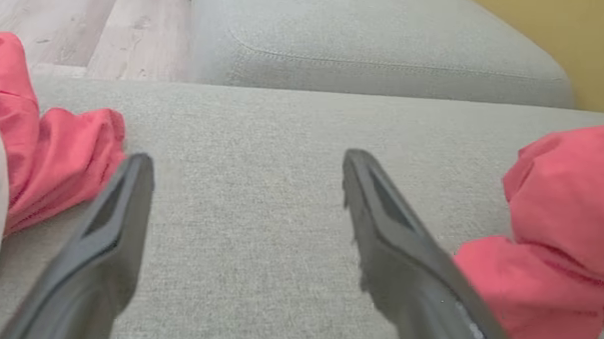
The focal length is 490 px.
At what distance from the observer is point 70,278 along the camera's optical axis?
0.231 ft

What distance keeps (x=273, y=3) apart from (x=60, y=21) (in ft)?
3.226

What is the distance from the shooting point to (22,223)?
0.771 feet

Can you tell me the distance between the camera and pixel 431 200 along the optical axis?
0.337 meters

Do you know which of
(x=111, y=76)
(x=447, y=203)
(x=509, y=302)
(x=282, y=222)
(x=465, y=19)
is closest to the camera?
(x=509, y=302)

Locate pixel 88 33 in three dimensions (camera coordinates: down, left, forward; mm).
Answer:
(-407, 639, 1380)

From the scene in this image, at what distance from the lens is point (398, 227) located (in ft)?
0.277

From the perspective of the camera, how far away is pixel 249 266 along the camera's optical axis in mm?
262

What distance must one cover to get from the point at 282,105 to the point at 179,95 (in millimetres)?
91

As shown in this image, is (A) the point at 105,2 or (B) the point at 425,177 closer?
(B) the point at 425,177

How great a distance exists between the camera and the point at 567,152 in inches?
9.20

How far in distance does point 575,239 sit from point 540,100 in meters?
0.618

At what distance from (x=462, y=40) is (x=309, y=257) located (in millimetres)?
591

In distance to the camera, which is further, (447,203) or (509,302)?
(447,203)

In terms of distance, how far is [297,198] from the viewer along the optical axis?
1.030 feet

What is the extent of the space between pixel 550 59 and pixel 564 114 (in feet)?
1.080

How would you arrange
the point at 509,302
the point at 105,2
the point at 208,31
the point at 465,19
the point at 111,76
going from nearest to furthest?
the point at 509,302 → the point at 208,31 → the point at 465,19 → the point at 111,76 → the point at 105,2

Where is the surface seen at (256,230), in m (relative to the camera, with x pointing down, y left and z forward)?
(0.035, 0.026, 0.284)

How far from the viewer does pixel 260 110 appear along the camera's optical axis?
412 mm

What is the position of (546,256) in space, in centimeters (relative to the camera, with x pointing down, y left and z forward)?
(3.8, -10.8, 23.5)

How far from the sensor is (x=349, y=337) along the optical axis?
24.1 centimetres

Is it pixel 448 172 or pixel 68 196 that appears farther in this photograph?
pixel 448 172

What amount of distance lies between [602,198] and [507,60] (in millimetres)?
609
